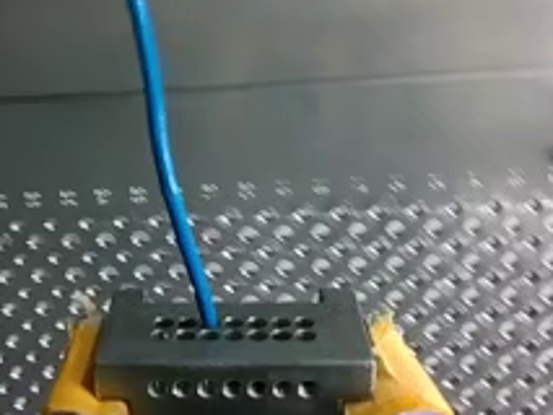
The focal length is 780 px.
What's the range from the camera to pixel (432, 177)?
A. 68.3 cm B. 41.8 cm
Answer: B
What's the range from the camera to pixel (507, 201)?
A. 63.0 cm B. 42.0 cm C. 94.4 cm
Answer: B
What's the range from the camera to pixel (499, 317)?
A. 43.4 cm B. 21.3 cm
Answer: A
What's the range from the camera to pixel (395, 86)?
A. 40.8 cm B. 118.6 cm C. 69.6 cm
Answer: A
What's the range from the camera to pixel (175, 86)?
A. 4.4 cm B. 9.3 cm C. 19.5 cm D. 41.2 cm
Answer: D
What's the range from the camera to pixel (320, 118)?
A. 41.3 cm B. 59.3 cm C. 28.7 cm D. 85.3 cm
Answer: A
